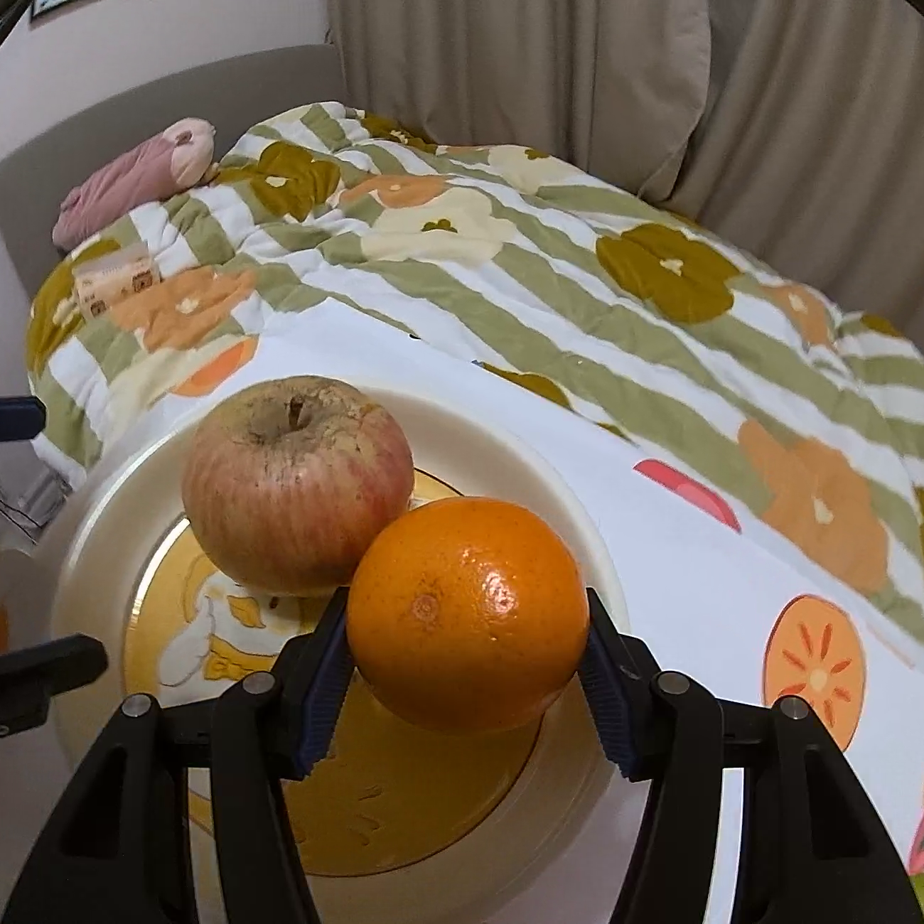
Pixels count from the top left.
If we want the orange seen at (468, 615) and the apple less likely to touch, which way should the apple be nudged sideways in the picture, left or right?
Left.
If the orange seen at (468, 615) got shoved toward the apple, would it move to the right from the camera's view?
No.
